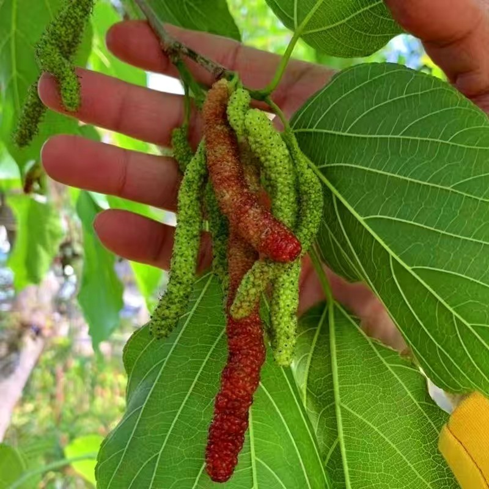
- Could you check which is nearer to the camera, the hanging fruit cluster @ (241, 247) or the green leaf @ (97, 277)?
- The hanging fruit cluster is the nearer one.
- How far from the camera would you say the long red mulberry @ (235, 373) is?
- The camera is 0.270m from the long red mulberry @ (235, 373).
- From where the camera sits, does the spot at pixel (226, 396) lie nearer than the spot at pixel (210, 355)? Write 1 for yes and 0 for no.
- 1
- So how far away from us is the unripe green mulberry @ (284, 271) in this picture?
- I'd say 0.292m.
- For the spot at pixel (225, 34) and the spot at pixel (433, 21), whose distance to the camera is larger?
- The spot at pixel (225, 34) is the more distant one.
